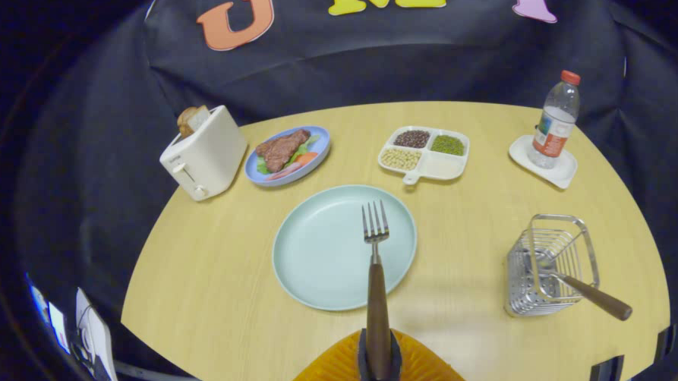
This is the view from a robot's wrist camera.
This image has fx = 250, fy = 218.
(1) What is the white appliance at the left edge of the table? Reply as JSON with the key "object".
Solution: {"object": "toaster"}
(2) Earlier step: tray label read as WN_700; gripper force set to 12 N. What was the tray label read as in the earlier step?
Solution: WN_700
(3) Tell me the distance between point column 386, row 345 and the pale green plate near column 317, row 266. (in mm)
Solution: Approx. 237mm.
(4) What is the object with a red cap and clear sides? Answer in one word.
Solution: Bottle
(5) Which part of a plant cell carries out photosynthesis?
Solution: The chloroplast
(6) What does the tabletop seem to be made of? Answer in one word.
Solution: Wood
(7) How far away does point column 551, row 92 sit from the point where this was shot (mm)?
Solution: Approx. 257mm.
